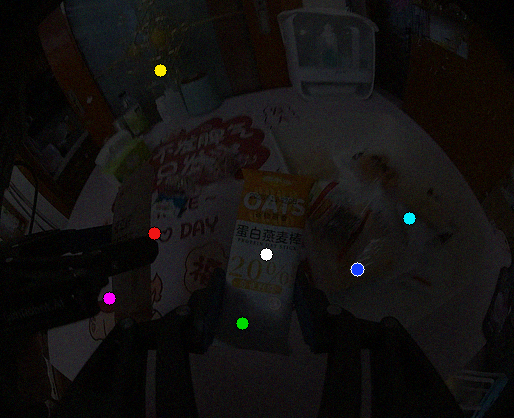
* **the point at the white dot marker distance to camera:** 11 cm
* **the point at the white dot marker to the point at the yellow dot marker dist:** 75 cm
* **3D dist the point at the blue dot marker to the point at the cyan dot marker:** 10 cm
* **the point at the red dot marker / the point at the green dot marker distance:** 29 cm
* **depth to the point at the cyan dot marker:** 20 cm
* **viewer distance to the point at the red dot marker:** 33 cm
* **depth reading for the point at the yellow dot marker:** 48 cm
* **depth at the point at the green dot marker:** 10 cm
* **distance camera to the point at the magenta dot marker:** 27 cm
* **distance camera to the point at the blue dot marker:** 20 cm
